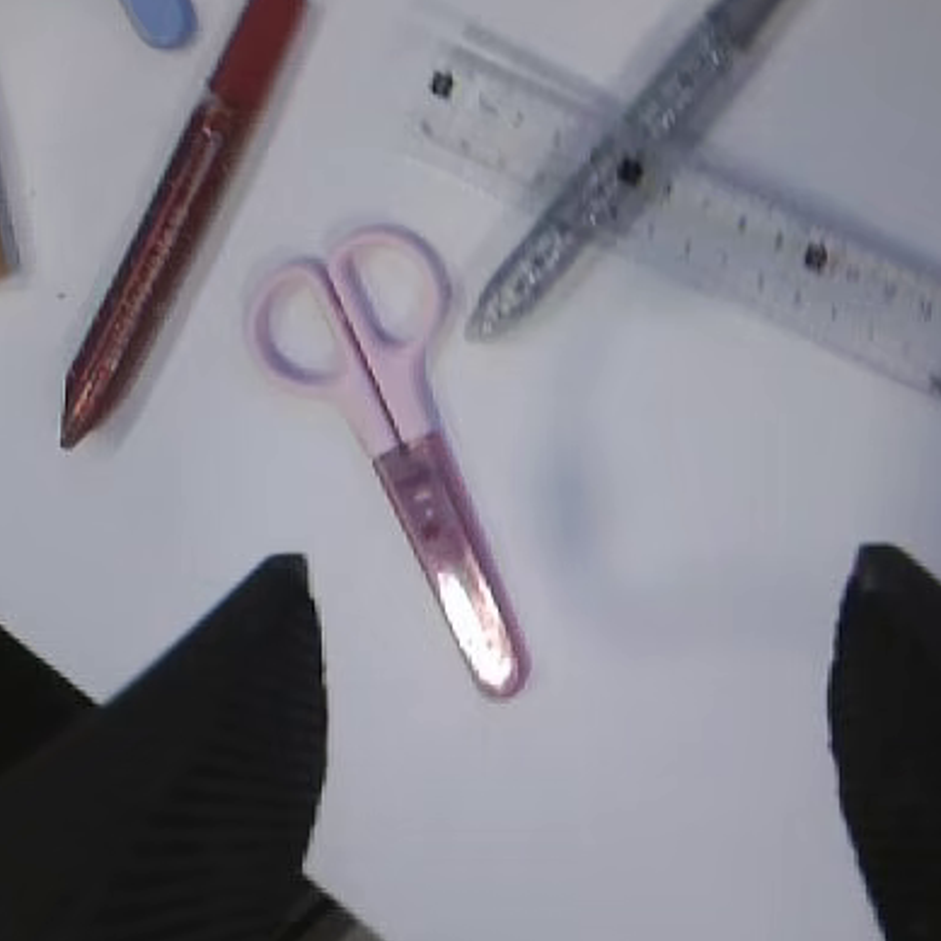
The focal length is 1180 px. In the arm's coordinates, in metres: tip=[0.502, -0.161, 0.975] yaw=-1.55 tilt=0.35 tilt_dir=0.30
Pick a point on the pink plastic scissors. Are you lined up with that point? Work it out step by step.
Pink plastic scissors: pixel (393, 443)
Going straight down, the gripper lands at: (631, 370)
Error right in the picture ≈ -0.062 m
Error up in the picture ≈ -0.019 m
Picture right, in the arm's axes = (cos(yaw), sin(yaw)) = (cos(-1.55), sin(-1.55)) = (0.021, -1.000)
Picture up, in the arm's axes = (-sin(yaw), cos(yaw)) = (1.000, 0.021)
Move = error right * picture right + error up * picture up = -0.062 * (0.021, -1.000) + (-0.019) * (1.000, 0.021) = (-0.020, 0.062) m
Goal = tip + move = (0.502, -0.161) + (-0.020, 0.062) = (0.482, -0.099) m
Distance to move = sqrt((-0.020)^2 + 0.062^2) = 0.065 m
Lined up (within 0.02 m)? 0.065 >= 0.02, so no
